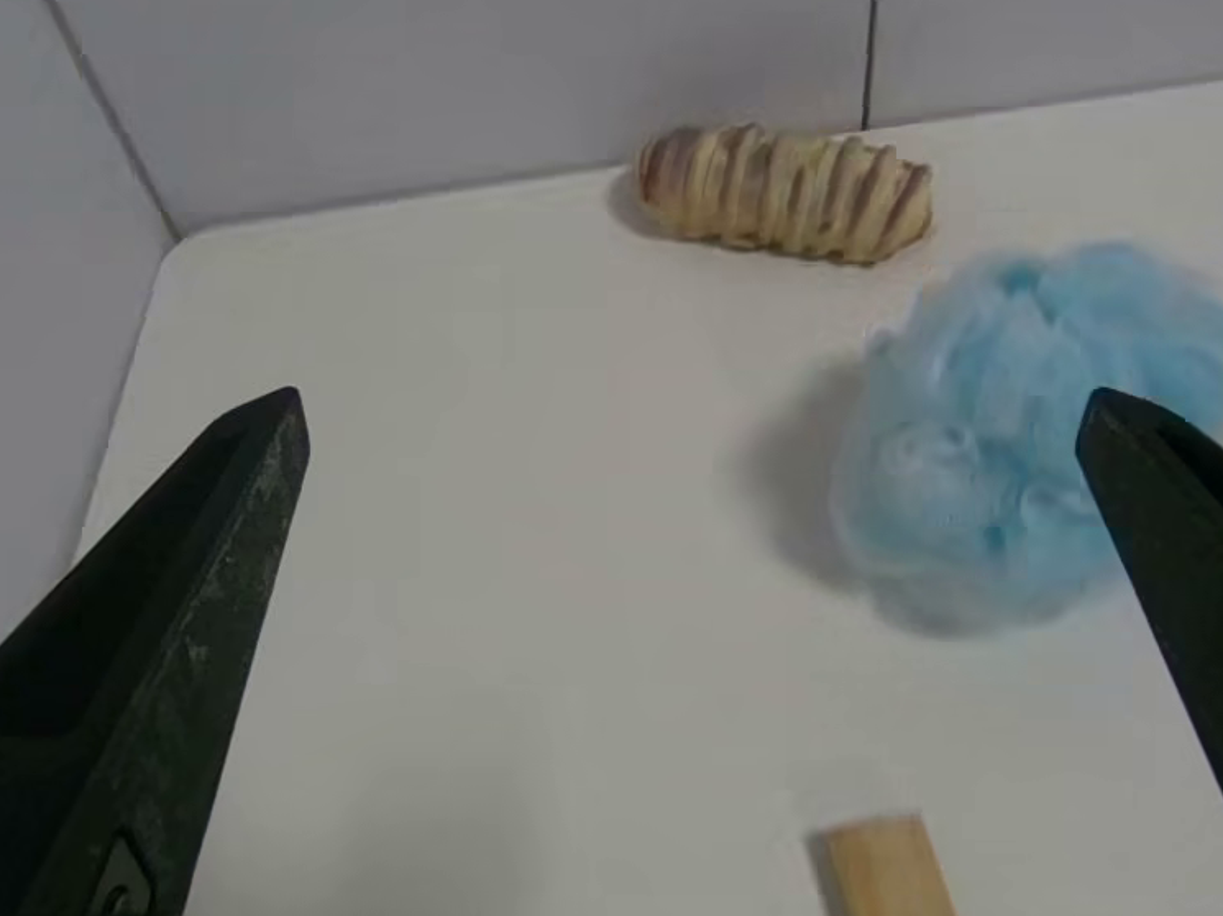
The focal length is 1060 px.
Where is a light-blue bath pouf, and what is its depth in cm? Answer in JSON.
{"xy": [1035, 437], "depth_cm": 31.7}
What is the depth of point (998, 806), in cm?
34.3
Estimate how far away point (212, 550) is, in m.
0.092
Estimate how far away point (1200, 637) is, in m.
0.097
